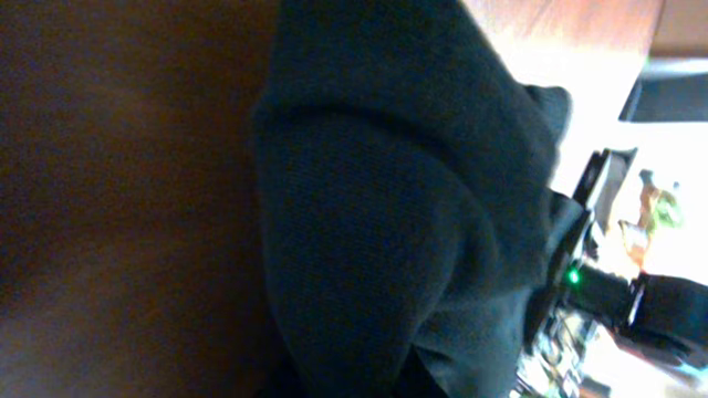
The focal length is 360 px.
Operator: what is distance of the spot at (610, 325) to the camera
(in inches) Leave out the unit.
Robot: 16.0
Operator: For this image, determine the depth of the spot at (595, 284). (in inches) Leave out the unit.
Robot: 16.5
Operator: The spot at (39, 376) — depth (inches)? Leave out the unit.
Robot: 2.9
